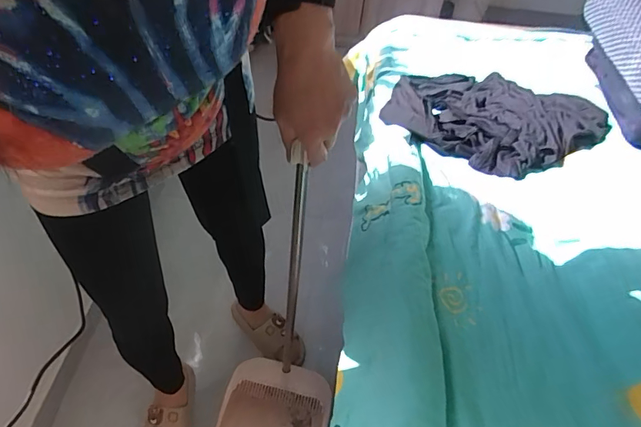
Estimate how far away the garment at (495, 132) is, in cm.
91.7
